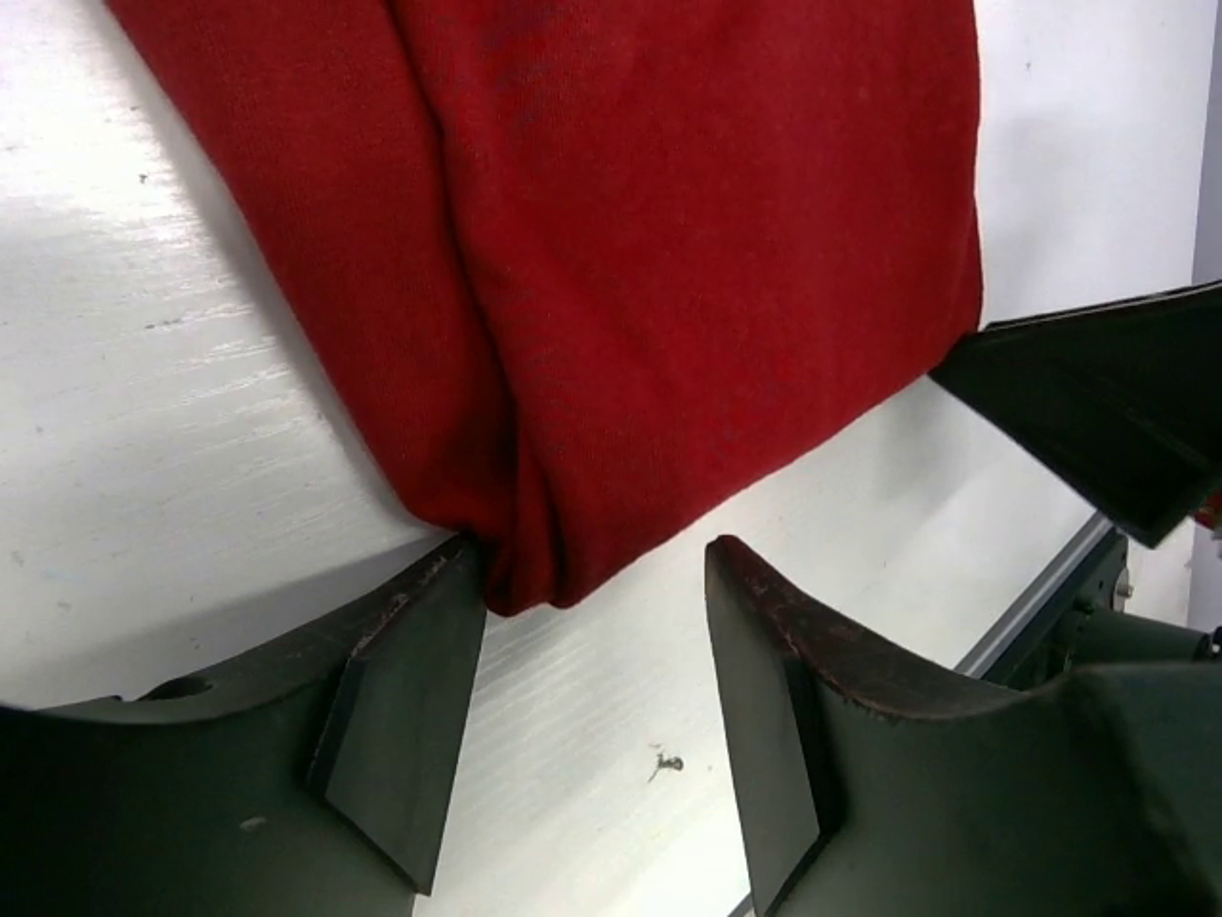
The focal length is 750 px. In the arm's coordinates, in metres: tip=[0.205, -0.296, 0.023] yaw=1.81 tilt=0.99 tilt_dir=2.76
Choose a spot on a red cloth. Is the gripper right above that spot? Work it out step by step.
Red cloth: at (600, 253)
Where the gripper would land: (587, 550)
Offset right in the image ≈ 0.005 m
Offset up in the image ≈ 0.058 m
Image right, in the arm's axes = (cos(yaw), sin(yaw)) = (cos(1.81), sin(1.81)) = (-0.237, 0.972)
Image up, in the arm's axes = (-sin(yaw), cos(yaw)) = (-0.972, -0.237)
Move = offset right * image right + offset up * image up = 0.005 * (-0.237, 0.972) + 0.058 * (-0.972, -0.237) = (-0.058, -0.009) m
Goal = tip + move = (0.205, -0.296) + (-0.058, -0.009) = (0.147, -0.305) m
Distance to move = sqrt((-0.058)^2 + (-0.009)^2) = 0.059 m
Lined up (within 0.02 m)? 0.059 >= 0.02, so no
